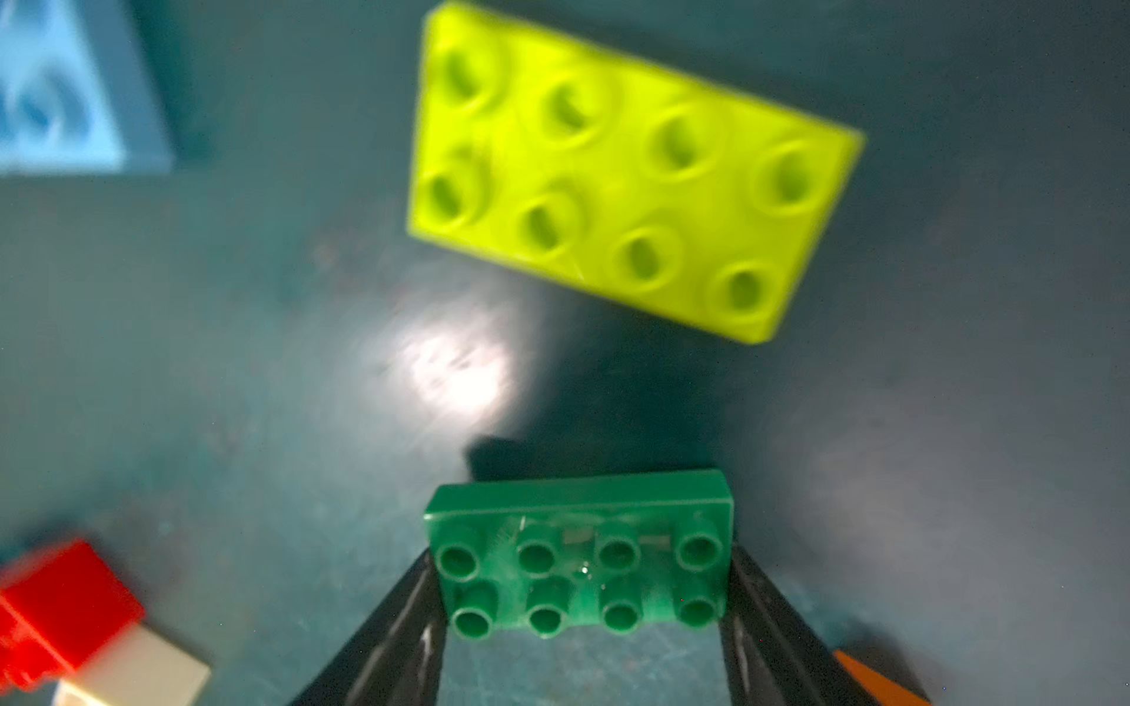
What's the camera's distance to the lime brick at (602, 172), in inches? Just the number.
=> 2.4
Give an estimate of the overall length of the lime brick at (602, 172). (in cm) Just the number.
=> 6.4
